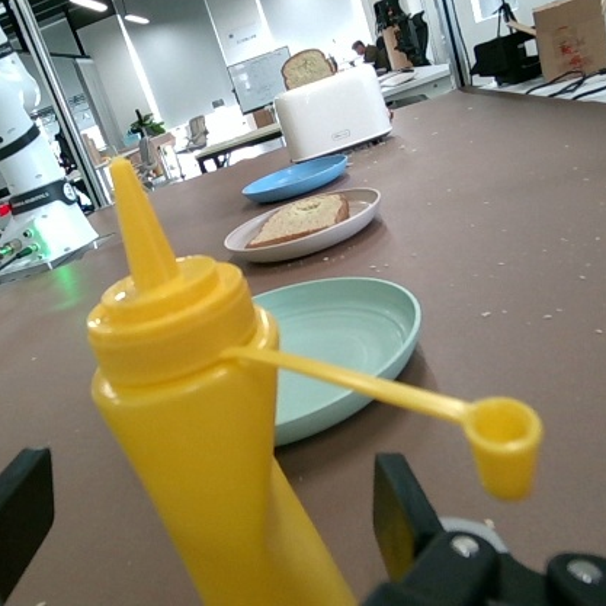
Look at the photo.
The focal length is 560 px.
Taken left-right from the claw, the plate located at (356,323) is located 9 cm to the right.
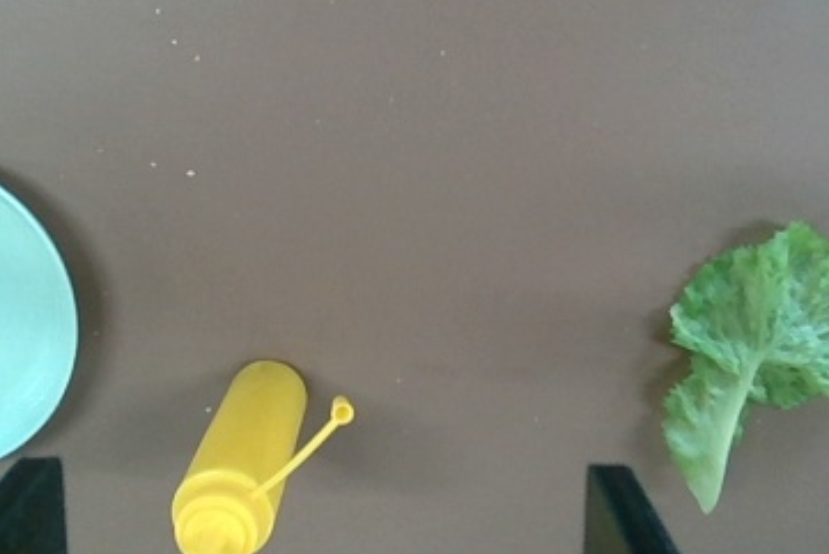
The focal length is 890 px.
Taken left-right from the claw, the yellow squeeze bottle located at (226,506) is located 6 cm to the left.
